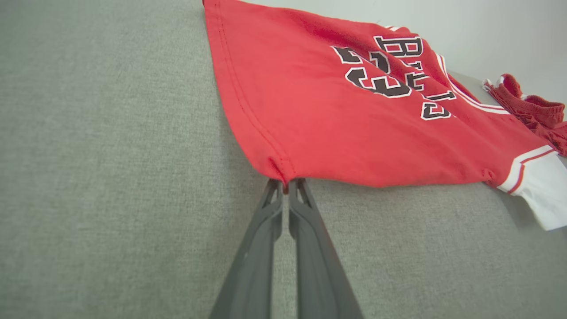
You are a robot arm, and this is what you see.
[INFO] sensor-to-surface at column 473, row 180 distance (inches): 7.9
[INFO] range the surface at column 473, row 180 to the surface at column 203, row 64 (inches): 10.6
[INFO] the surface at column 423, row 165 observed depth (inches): 7.0
